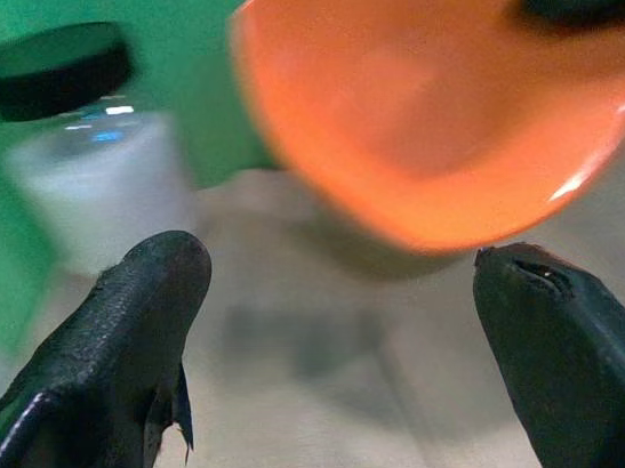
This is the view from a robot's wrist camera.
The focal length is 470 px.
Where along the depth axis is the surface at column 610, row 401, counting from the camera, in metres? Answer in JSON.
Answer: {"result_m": 0.064}
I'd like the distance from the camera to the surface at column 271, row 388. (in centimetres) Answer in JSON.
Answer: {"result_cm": 24.8}
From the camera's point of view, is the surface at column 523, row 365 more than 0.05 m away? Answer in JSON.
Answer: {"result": true}
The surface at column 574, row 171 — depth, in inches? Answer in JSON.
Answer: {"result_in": 7.1}
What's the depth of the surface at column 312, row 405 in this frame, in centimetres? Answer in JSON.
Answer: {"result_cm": 23.9}
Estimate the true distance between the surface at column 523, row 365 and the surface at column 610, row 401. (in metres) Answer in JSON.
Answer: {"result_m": 0.020}
